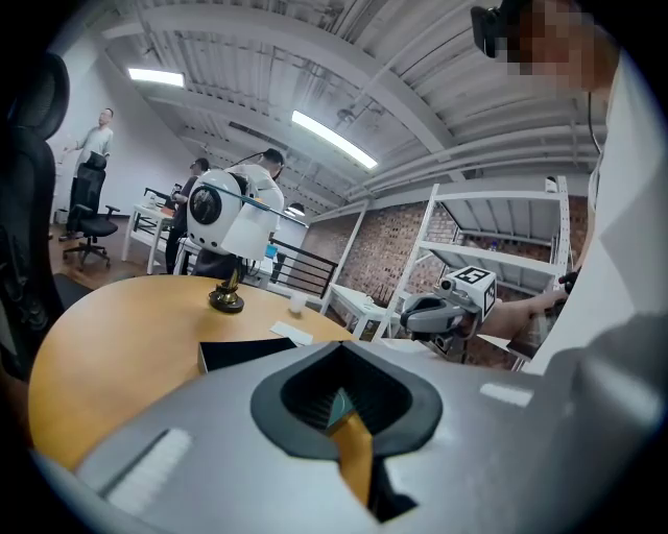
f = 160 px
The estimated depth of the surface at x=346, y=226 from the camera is 4.049 metres.
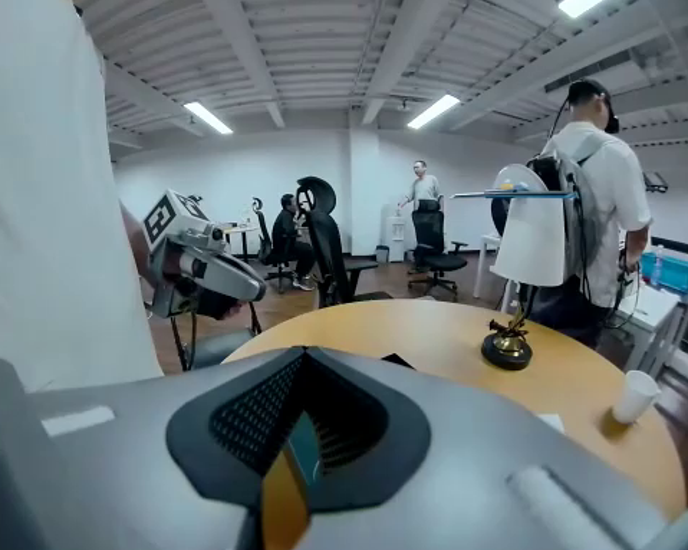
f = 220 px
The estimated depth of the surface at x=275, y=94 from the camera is 2.503 metres.
